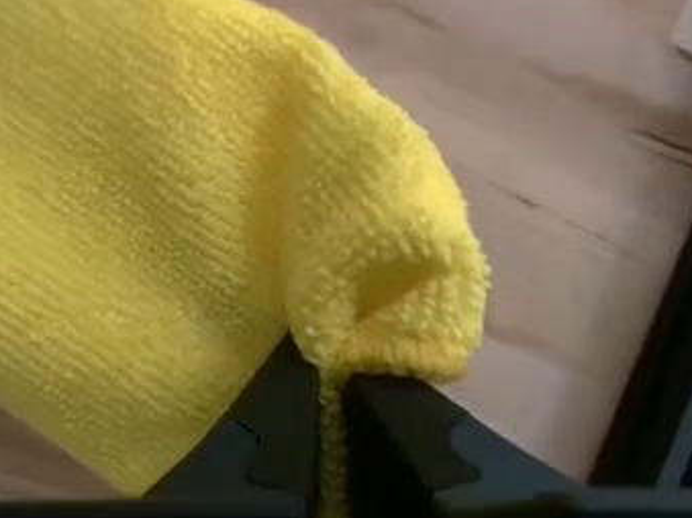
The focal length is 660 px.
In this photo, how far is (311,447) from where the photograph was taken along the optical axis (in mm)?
69

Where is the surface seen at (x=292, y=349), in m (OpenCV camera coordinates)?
(-0.008, 0.013, 0.097)

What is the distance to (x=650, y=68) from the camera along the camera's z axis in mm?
184

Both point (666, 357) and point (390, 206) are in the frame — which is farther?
point (666, 357)

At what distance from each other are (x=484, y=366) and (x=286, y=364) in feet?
0.318

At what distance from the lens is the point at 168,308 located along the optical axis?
0.397 ft

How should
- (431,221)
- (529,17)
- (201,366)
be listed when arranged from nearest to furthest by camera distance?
(431,221) < (201,366) < (529,17)

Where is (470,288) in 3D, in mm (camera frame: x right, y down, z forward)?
(18, 4, 98)

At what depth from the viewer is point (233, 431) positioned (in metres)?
0.070

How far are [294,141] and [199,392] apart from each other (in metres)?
0.049

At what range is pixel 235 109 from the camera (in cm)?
11.7

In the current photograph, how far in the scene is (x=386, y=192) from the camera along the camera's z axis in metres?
0.101

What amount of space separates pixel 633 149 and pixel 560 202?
26mm

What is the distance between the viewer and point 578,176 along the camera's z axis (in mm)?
181

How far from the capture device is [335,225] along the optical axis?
3.98 inches

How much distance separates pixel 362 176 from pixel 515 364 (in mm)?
96

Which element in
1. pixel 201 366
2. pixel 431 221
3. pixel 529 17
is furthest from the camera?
pixel 529 17

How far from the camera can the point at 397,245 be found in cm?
9.7

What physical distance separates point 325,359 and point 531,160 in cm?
10.6

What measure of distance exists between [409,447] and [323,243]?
0.040 metres

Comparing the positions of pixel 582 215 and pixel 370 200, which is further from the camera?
pixel 582 215

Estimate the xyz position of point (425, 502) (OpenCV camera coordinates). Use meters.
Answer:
(0.007, 0.022, 0.061)

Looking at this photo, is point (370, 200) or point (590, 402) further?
point (590, 402)
